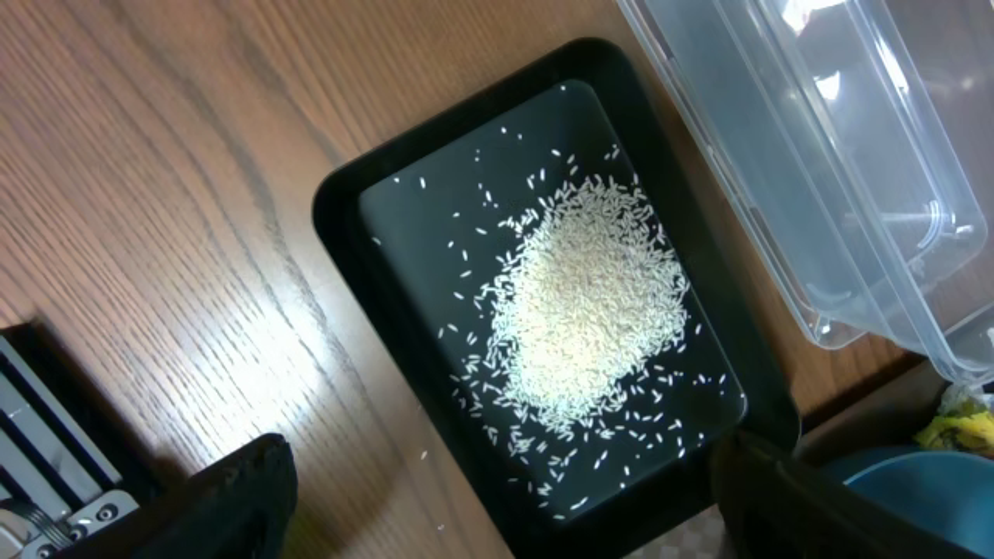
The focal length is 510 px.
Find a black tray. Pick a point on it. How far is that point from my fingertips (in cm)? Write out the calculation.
Where the fingertips would meet: at (495, 459), depth ≈ 9.5 cm
Black tray: at (570, 103), depth ≈ 29.8 cm
Ahead = object depth − fingertip depth = 29.8 − 9.5 = 20.3 cm
Right of the fingertips ≈ 4.2 cm
Down from the fingertips ≈ -13.9 cm
Total distance = √(ahead² + right² + down²) = √(20.3² + 4.2² + (-13.9)²) = 25.0 cm
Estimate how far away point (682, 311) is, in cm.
31.9
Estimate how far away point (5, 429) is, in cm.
27.2
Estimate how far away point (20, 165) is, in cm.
27.6
